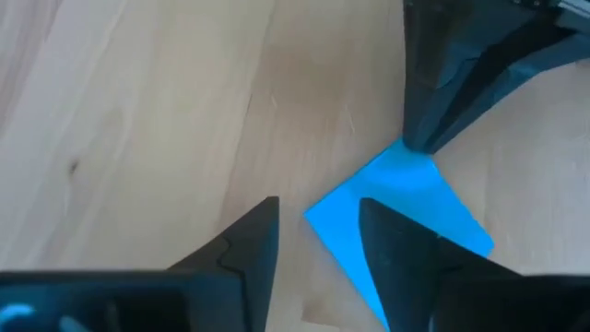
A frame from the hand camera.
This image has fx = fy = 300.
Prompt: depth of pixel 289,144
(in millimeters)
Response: Maybe 148 millimeters.

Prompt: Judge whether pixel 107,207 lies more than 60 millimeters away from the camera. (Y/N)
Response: Y

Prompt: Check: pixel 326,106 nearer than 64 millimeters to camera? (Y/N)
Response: N

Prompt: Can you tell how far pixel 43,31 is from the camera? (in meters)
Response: The camera is 0.13 meters from pixel 43,31.

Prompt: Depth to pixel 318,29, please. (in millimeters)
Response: Looks like 165 millimeters.

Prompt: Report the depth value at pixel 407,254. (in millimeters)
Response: Roughly 71 millimeters.

